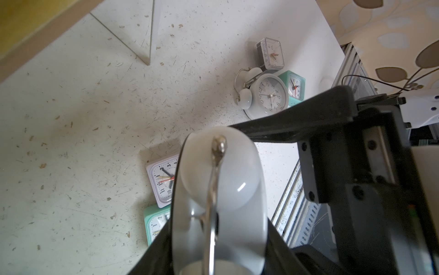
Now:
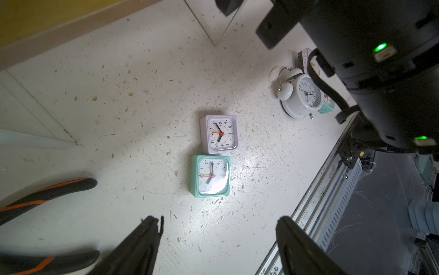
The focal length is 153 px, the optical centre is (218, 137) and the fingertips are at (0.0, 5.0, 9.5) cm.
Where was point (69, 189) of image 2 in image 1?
out of view
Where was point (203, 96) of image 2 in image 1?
[145, 134]
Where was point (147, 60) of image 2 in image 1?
[55, 114]
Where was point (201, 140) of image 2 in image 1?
[151, 188]
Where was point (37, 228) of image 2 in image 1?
out of view
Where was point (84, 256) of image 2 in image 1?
out of view
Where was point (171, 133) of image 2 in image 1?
[111, 192]
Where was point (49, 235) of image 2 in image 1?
out of view
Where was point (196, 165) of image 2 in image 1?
[146, 226]
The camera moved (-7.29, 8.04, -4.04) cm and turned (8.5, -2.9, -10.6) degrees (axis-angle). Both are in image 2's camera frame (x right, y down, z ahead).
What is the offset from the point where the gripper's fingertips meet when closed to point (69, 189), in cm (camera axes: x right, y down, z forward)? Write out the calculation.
In image 1: out of view, so can't triangulate
Estimated depth ≈ 17.5 cm
Right of the camera ≈ -17.1 cm
Down from the camera ≈ 5.6 cm
Offset = (right, down, depth) - fingertips = (-17.1, 5.6, 17.5) - (0.0, 5.0, 9.5) = (-17.1, 0.6, 8.0) cm
Would the fingertips close on that exact spot? no
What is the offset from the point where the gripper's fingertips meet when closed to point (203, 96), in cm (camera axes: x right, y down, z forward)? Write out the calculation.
In image 1: (145, 134)
Lens distortion: small
Without the rotation = (145, 134) rotated by (-8.5, 2.9, 10.6) degrees = (154, 144)
Shift in x = 154 - 203 = -49 px
Pixels from centre = 154 - 218 = -64 px
Depth = (focal length · move right - pixels from centre · move ahead) / shift = (153 · (-7.29) - (-64) · (-4.04)) / (-49) = (-1115.37 - 258.56) / (-49) = -1373.93 / (-49) = 28.0 cm
Right of the camera ≈ -2.7 cm
Down from the camera ≈ -7.0 cm
Offset = (right, down, depth) - fingertips = (-2.7, -7.0, 28.0) - (0.0, 5.0, 9.5) = (-2.7, -12.0, 18.5) cm
Would the fingertips close on that exact spot? no
